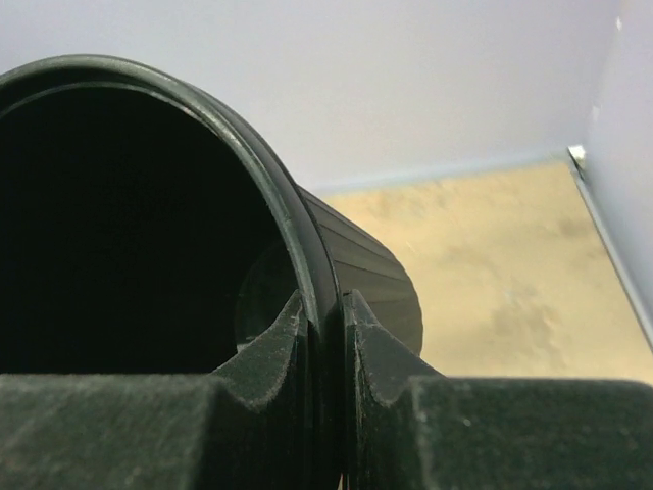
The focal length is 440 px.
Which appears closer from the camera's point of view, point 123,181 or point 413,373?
point 413,373

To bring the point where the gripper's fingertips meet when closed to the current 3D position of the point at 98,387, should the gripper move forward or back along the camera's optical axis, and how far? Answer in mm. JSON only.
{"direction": "back", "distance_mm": 115}

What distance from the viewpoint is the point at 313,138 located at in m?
0.79

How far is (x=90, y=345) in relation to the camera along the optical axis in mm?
246

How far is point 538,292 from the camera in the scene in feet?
2.07

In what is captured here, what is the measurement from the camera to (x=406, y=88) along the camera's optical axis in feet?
2.30

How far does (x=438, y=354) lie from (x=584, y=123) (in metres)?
0.47

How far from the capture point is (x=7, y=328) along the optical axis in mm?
232

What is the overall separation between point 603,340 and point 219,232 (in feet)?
1.78

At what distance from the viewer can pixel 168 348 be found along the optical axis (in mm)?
259

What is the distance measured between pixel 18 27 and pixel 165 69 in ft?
0.69

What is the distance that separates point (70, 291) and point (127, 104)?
0.12 m

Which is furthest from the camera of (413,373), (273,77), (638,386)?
(273,77)

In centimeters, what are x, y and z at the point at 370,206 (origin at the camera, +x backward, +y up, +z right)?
(-81.0, 6.9, 8.1)

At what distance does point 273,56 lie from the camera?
672mm

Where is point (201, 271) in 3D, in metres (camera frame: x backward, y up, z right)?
(-0.266, -0.016, -0.075)

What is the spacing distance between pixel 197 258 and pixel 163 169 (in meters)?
0.06

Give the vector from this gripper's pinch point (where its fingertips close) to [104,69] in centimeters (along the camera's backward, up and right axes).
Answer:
(-1.9, 8.4, -8.4)

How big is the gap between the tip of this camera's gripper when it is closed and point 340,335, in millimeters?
30

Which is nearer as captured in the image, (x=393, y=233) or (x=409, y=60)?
(x=409, y=60)

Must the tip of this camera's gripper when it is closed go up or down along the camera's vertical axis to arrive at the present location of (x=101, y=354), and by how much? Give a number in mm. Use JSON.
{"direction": "down", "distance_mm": 44}

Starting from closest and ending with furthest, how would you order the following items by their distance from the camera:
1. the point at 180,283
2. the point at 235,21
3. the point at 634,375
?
1. the point at 180,283
2. the point at 634,375
3. the point at 235,21

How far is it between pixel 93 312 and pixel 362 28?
550 mm

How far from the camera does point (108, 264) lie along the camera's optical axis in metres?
0.25

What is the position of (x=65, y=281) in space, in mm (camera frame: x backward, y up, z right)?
(-242, -20, -142)

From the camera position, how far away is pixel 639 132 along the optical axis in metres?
0.58

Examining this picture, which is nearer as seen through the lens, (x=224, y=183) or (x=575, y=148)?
(x=224, y=183)
